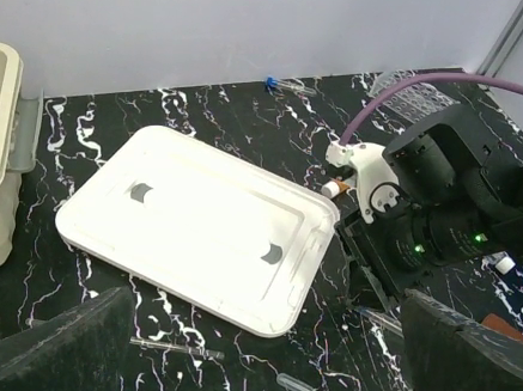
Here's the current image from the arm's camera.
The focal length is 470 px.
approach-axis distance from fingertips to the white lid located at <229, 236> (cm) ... 28.8
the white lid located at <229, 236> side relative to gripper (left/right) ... left
